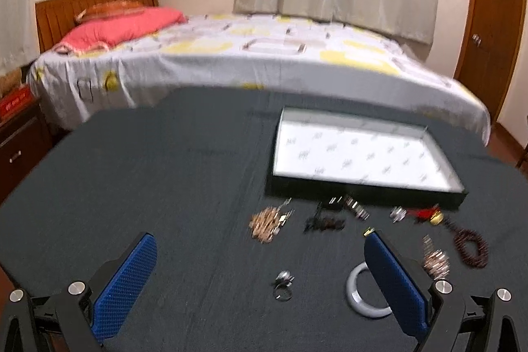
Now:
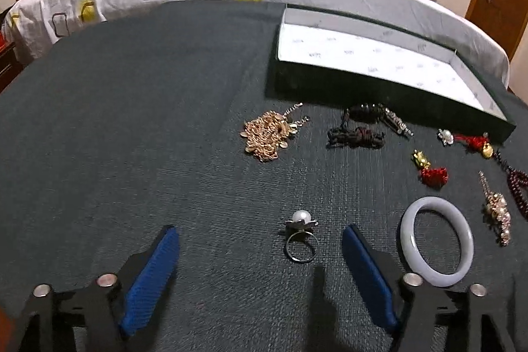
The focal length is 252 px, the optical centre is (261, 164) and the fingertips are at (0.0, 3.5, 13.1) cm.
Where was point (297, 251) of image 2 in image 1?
[280, 294]
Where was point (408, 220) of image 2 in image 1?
[352, 277]
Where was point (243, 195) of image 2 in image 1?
[250, 263]
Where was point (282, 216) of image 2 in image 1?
[273, 275]
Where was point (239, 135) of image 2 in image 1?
[248, 226]
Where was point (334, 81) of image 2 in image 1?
[313, 184]
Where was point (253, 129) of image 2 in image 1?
[257, 221]
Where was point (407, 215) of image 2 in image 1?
[351, 274]
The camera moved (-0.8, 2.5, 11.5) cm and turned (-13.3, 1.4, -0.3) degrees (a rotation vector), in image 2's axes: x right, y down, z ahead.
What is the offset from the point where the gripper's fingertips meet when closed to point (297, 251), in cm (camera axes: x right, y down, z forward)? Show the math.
In image 1: (280, 294)
Lens distortion: large, but it mostly cancels out here
Without the rotation = (280, 294) rotated by (13.3, -1.4, 0.3) degrees = (272, 227)
Parallax in x = 272 - 297 = -25 px
Pixels from centre = 272 - 261 = 11 px
Depth = (focal length × move right - pixels from centre × move ahead) / parallax = (252 × (-0.8) - 11 × 11.5) / (-25) = (-201.6 - 126.5) / (-25) = -328.1 / (-25) = 13.1 cm
Right of the camera ≈ 2.0 cm
Down from the camera ≈ 4.8 cm
Offset = (right, down, depth) - fingertips = (2.0, 4.8, 13.1) - (0.0, 3.5, 13.1) = (2.0, 1.3, 0.0) cm
If I closed now, would that point be between the fingertips? maybe
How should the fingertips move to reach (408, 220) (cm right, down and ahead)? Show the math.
In image 1: (352, 277)
Lens distortion: too large to triangulate
Estimated depth ≈ 14.3 cm
Right of the camera ≈ 9.8 cm
Down from the camera ≈ 3.8 cm
Offset = (right, down, depth) - fingertips = (9.8, 3.8, 14.3) - (0.0, 3.5, 13.1) = (9.8, 0.3, 1.2) cm
If I closed now, would that point be between the fingertips? no
